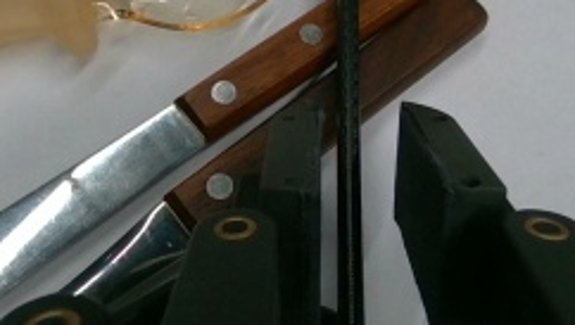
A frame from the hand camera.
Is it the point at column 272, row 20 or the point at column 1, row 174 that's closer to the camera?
The point at column 1, row 174

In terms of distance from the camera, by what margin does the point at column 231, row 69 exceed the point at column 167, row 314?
Around 6.7 cm

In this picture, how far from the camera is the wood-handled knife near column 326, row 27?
Around 13.1 cm

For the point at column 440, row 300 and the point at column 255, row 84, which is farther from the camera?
The point at column 255, row 84

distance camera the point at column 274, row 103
Around 12.6 cm

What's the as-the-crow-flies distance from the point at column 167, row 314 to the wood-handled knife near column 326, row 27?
Around 9.3 cm

